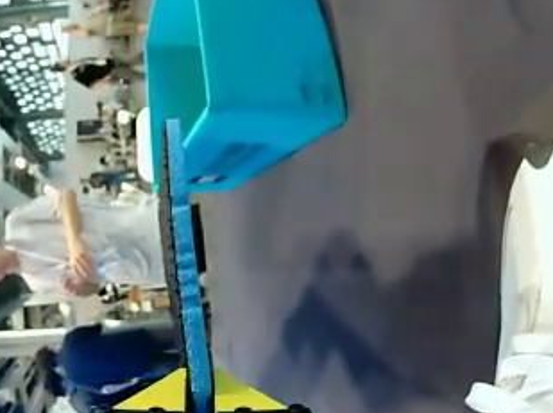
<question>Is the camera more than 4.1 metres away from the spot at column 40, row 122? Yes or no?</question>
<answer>yes</answer>
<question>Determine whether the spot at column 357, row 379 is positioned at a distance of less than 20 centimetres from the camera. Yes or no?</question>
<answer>no</answer>
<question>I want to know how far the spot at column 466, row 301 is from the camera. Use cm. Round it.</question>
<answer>24 centimetres</answer>
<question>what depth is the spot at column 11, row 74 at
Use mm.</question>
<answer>6136 millimetres</answer>
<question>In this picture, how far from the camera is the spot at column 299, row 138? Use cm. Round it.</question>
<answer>40 centimetres</answer>
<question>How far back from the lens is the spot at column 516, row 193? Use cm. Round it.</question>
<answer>16 centimetres</answer>
